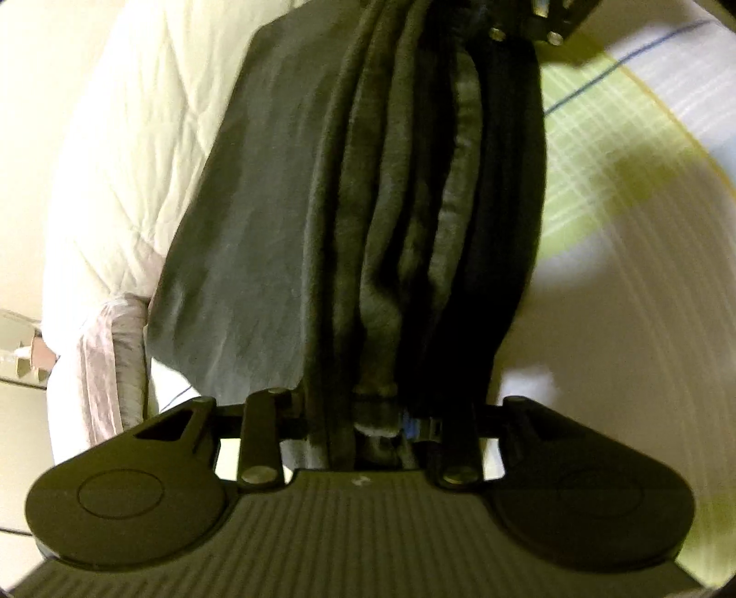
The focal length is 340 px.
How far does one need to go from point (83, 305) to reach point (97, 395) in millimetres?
358

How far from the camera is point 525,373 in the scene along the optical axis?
138 millimetres

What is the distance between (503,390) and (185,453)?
0.131 metres

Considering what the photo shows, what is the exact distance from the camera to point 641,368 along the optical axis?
0.101 m

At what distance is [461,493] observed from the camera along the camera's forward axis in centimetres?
5.5

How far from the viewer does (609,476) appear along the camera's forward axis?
4.9 cm

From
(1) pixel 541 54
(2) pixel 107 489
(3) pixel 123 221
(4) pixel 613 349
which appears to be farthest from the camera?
(3) pixel 123 221

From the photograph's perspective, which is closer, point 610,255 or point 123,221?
point 610,255

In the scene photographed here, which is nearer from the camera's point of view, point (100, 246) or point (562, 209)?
point (562, 209)

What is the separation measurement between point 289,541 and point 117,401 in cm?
62.6

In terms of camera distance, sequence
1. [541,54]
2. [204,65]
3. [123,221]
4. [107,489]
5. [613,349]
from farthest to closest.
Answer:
[123,221]
[204,65]
[541,54]
[613,349]
[107,489]

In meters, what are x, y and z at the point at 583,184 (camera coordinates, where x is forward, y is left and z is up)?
(0.126, -0.101, 0.051)

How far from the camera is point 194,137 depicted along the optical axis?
38.8 cm

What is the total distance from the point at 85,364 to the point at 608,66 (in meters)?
0.771

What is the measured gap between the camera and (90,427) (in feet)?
1.401

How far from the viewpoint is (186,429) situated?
7.1cm

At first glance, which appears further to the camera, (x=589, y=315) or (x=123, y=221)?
(x=123, y=221)

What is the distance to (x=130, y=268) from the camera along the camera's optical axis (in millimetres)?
586

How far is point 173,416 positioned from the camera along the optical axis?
78mm

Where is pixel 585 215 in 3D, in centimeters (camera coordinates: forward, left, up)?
(12.5, -9.9, 3.5)

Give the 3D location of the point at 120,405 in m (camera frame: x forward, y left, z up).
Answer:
(0.480, 0.438, -0.199)

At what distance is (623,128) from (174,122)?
1.566 feet

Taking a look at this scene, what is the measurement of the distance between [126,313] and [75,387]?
0.190 meters
